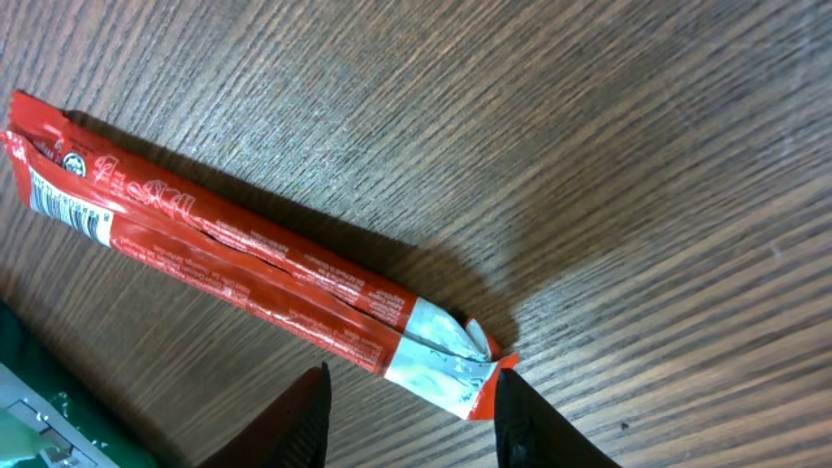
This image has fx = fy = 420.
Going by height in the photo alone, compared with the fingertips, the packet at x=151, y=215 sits higher.
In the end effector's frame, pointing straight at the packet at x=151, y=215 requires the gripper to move up.
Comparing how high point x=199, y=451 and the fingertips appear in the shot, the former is lower.
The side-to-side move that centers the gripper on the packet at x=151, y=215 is 2.6 inches to the left.
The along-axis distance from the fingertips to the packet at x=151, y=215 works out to 1.1 inches.
